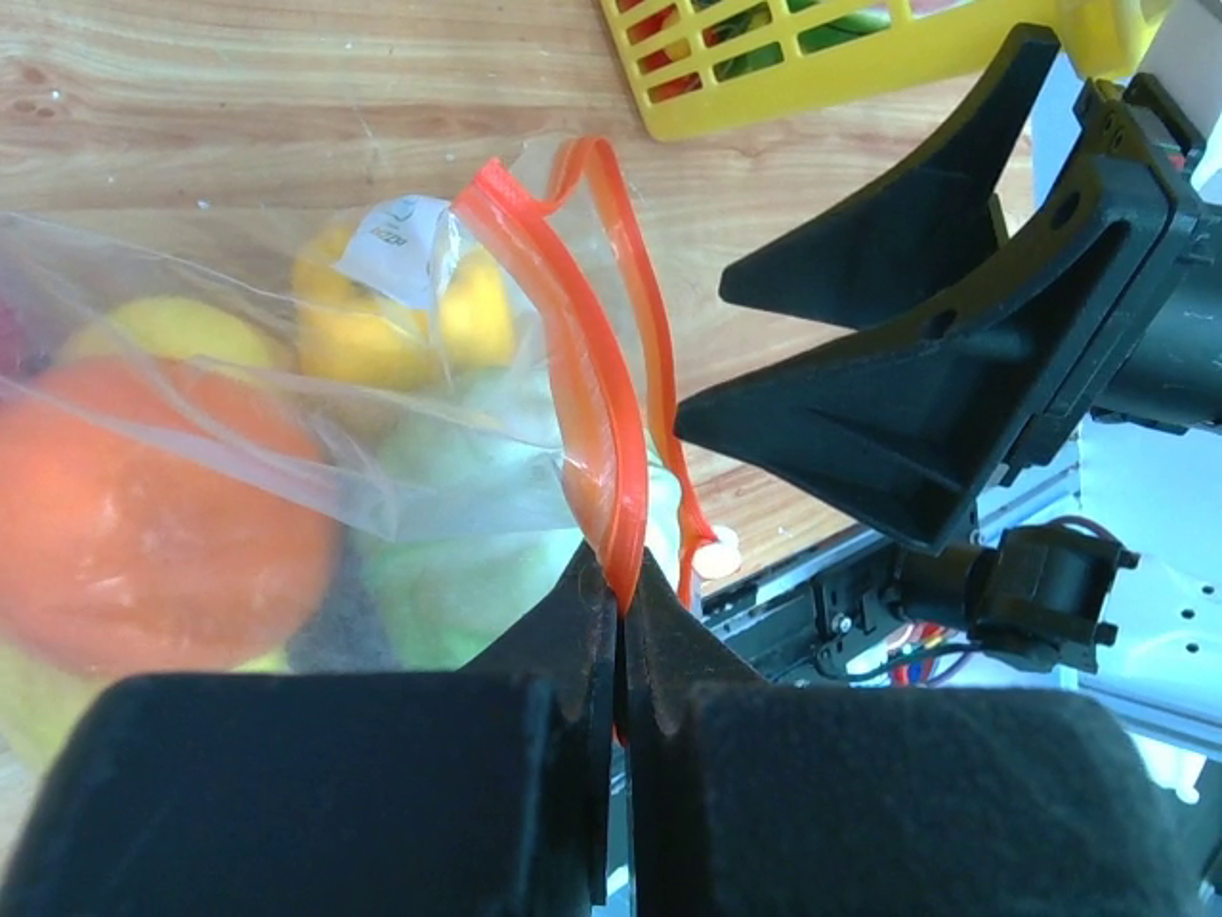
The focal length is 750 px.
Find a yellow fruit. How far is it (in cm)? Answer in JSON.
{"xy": [167, 325], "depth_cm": 27.1}
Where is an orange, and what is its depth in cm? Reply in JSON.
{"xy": [146, 562], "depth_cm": 27.7}
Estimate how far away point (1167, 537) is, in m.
0.702
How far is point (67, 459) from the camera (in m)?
0.259
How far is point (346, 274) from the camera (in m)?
0.301
